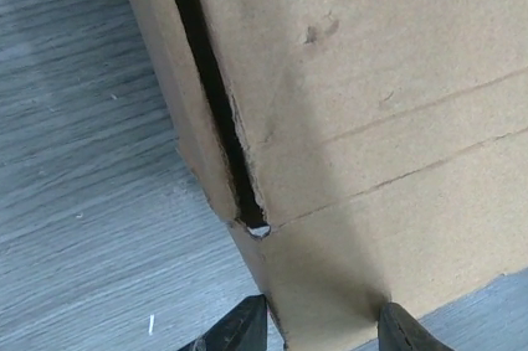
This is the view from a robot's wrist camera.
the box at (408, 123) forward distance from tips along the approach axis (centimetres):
1.6
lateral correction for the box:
right
